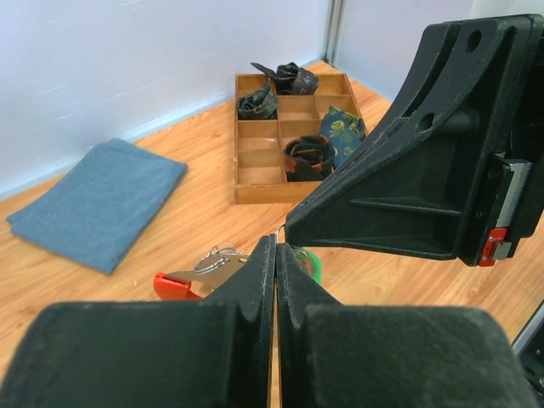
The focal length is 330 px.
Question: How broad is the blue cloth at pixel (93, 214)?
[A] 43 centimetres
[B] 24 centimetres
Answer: [B]

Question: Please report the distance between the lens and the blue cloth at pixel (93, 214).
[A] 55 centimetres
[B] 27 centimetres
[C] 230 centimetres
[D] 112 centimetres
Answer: [A]

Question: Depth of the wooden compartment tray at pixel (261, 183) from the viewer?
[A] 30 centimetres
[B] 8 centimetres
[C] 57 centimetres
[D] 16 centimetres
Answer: [C]

